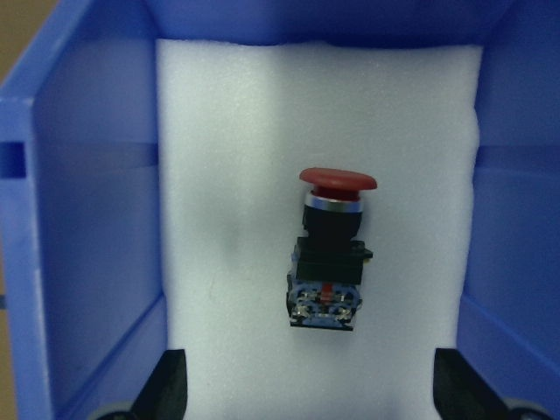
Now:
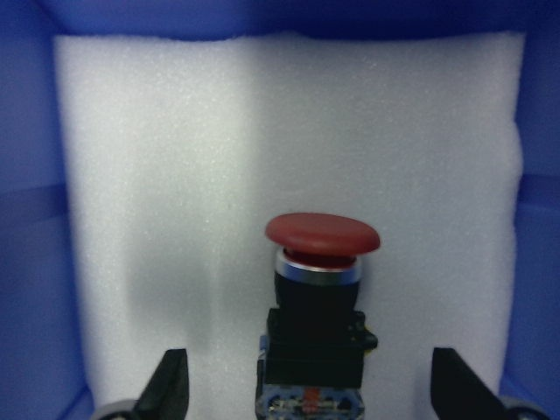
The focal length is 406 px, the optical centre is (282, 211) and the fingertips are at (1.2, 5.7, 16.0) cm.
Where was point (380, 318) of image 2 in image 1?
[375, 248]
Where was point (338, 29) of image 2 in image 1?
[353, 40]
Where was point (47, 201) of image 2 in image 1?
[145, 154]
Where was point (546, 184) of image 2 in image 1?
[496, 152]
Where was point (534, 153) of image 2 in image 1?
[487, 130]
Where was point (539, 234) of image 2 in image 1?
[488, 188]
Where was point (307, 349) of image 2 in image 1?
[325, 256]
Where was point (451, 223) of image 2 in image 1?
[428, 180]
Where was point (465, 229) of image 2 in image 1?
[438, 185]
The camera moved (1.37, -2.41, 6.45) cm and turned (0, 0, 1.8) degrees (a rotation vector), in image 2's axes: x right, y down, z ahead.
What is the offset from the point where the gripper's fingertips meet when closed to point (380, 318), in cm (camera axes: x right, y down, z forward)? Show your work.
Same point in image 1: (375, 248)
Lens distortion: small
Without the rotation = (375, 248) rotated by (0, 0, -1.8) degrees = (376, 245)
Parallax in y = 245 − 318 = -73 px
Pixels from centre = 245 − 211 = 34 px
Depth = (focal length × move down − pixels from centre × move ahead) ÷ parallax = (406 × (-2.41) − 34 × 6.45) ÷ (-73) = (-978.46 − 219.3) ÷ (-73) = -1197.76 ÷ (-73) = 16.4 cm
Right of the camera = (x − centre x) × depth ÷ focal length = (380 − 282) × 16.4 ÷ 406 = 4.0 cm
Down from the camera = (y − centre y) × depth ÷ focal length = (318 − 211) × 16.4 ÷ 406 = 4.3 cm
From the fingertips = (right, down, depth) − fingertips = (4.0, 4.3, 16.4) − (1.2, 5.7, 16.0) = (2.8, -1.4, 0.4) cm
Between the fingers? maybe
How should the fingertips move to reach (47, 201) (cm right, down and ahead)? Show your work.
Same point in image 1: (145, 154)
Lens distortion: small
Without the rotation = (145, 154) rotated by (0, 0, -1.8) degrees = (143, 158)
Parallax in x = 143 − 47 = 96 px
Pixels from centre = 143 − 282 = -139 px
Depth = (focal length × move right − pixels from centre × move ahead) ÷ parallax = (406 × 1.37 − (-139) × 6.45) ÷ 96 = (556.22 − (-896.55)) ÷ 96 = 1452.77 ÷ 96 = 15.1 cm
Right of the camera = (x − centre x) × depth ÷ focal length = (47 − 282) × 15.1 ÷ 406 = -8.7 cm
Down from the camera = (y − centre y) × depth ÷ focal length = (201 − 211) × 15.1 ÷ 406 = -0.4 cm
From the fingertips = (right, down, depth) − fingertips = (-8.7, -0.4, 15.1) − (1.2, 5.7, 16.0) = (-9.9, -6.1, -0.9) cm
Between the fingers? no
